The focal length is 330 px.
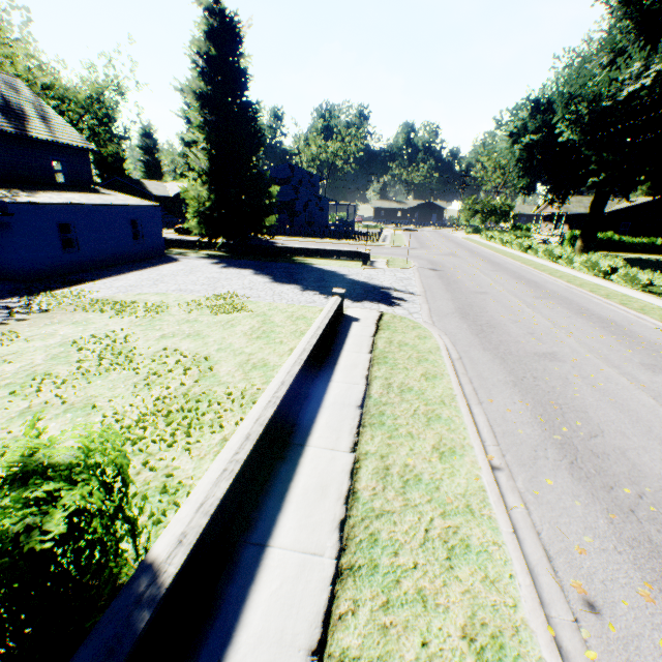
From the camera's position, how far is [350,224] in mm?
54750

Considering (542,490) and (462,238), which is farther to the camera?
(462,238)

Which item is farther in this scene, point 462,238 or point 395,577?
point 462,238

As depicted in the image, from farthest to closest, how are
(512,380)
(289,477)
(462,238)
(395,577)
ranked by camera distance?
1. (462,238)
2. (512,380)
3. (289,477)
4. (395,577)

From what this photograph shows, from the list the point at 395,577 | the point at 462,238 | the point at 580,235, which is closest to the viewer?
the point at 395,577

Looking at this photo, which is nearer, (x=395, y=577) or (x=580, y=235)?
(x=395, y=577)

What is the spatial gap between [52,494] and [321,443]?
3.66m

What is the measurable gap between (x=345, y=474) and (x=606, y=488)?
3969mm

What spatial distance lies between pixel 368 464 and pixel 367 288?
12640 millimetres

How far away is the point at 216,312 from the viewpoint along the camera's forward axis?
11.9 meters

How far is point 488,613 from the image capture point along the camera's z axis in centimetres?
329

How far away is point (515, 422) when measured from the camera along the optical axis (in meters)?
6.54

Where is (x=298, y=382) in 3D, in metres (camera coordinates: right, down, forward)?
(-0.67, 1.05, 6.76)

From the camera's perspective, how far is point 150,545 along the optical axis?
3.82m

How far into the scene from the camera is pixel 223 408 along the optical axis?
657cm

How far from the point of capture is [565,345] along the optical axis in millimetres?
10500

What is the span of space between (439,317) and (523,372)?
458cm

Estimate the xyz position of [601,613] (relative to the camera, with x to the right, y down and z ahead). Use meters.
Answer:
(2.80, 2.93, 3.43)

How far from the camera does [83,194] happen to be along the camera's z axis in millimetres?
20000

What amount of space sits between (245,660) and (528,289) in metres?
20.2

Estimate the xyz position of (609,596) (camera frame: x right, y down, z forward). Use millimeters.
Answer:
(3028, 2882, 3596)

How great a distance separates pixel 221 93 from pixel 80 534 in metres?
25.8

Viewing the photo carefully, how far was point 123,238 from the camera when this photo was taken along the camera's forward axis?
2089 centimetres
